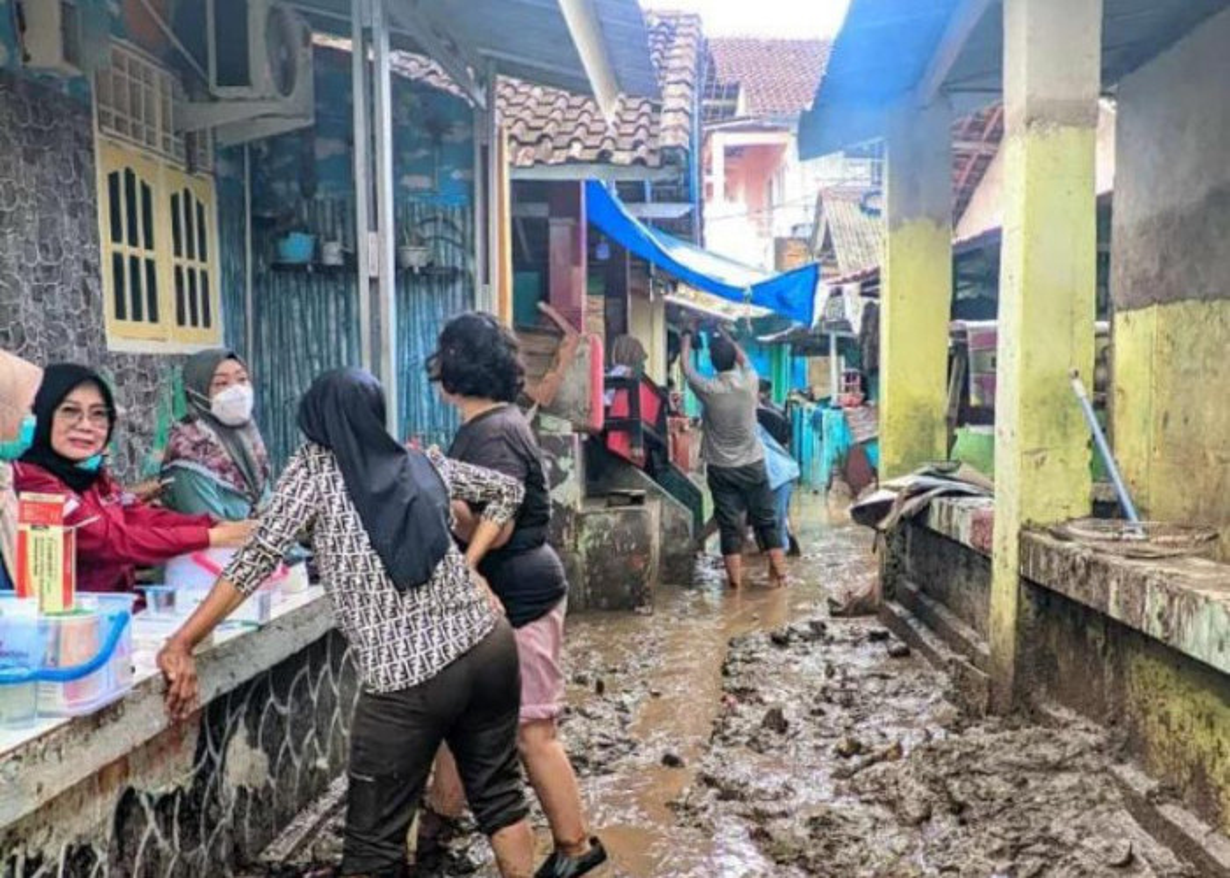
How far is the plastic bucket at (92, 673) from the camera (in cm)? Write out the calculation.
Opposite edges: (38, 710), (131, 634)
Real size ≈ 26.9 cm
Apparent size = √((131 - 38)² + (710 - 634)²) = 120 px
Focal length ≈ 1120 px
Depth = focal length · real size / apparent size = 1120 · 26.9 / 120 = 251.1 cm
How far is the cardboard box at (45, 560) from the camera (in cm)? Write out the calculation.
Opposite edges: (45, 493), (45, 613)
Real size ≈ 27.8 cm
Apparent size = 613 - 493 = 120 px
Depth = focal length · real size / apparent size = 1120 · 27.8 / 120 = 259.5 cm
